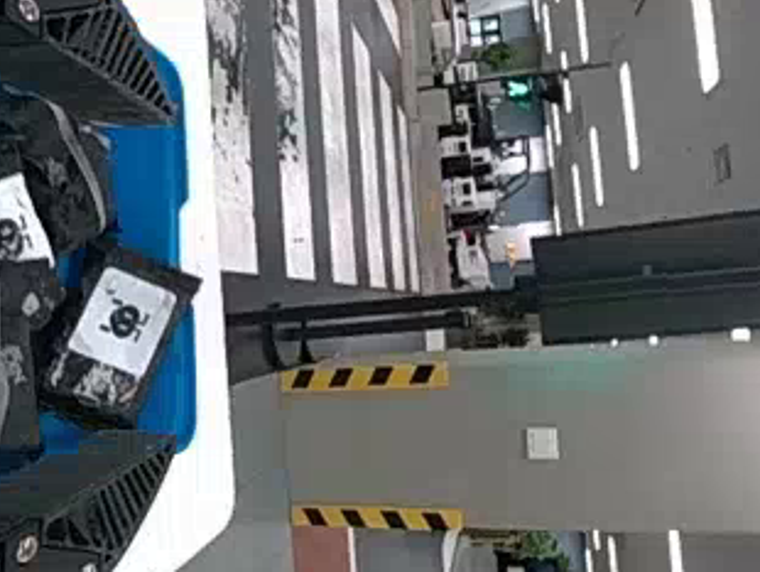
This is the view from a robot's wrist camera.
**how long is the black packet near (104, 344) actually, not in the image
Answer in a sentence.**
It comes to about 0.125 m.

**Looking at the black packet near (104, 344), how wide is it? Tell me briefly.**
Somewhere near 0.073 m.

**Checking: how far is the black packet near (104, 344) from my camera right now? Answer in a sentence.**
It's roughly 0.382 m from the lens.

